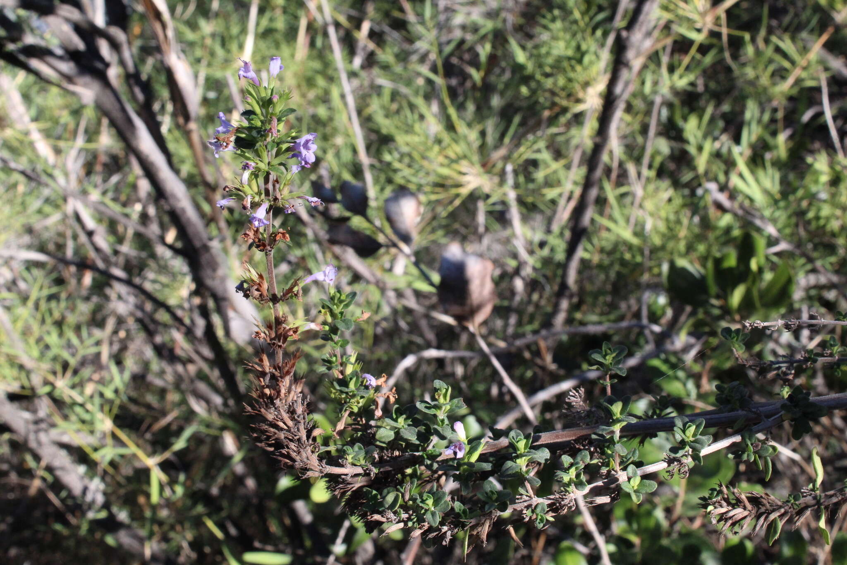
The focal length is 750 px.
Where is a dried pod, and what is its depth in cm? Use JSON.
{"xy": [466, 285], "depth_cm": 21.4}
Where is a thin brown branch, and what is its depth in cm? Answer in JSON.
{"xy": [506, 378], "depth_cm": 21.3}
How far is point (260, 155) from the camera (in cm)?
12.6
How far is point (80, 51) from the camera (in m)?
0.230
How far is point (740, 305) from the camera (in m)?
0.236
